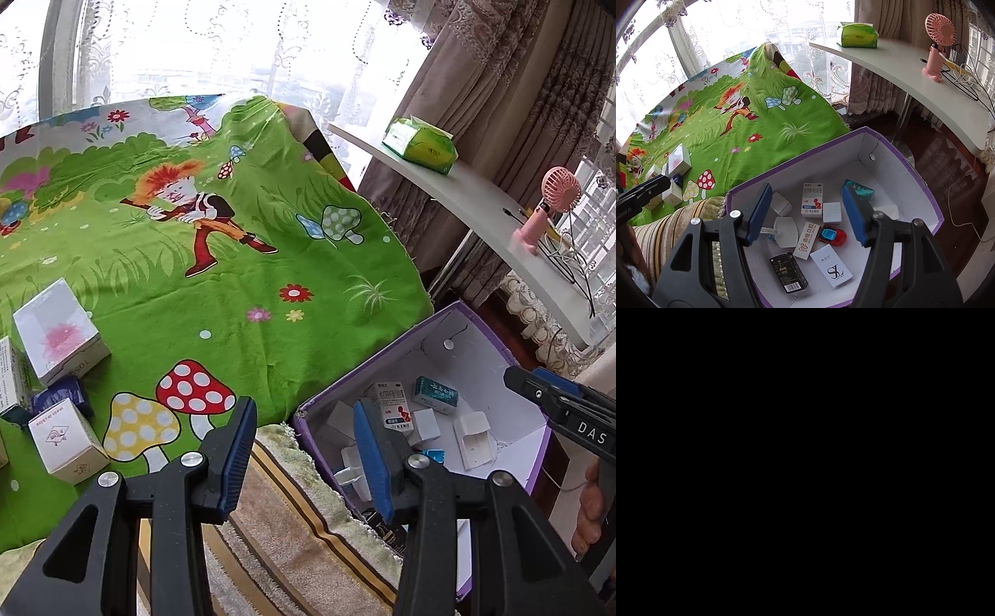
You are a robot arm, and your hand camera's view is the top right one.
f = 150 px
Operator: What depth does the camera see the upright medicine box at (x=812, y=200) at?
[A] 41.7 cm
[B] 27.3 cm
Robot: [B]
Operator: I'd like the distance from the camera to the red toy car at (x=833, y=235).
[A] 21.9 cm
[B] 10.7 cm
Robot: [A]
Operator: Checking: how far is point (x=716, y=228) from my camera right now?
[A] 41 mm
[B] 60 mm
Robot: [B]
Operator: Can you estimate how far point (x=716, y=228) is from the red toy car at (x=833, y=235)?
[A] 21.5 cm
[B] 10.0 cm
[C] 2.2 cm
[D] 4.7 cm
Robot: [A]
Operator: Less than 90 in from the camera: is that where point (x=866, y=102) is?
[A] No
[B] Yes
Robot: [B]
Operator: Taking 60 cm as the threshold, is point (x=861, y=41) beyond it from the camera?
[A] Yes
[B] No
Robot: [B]
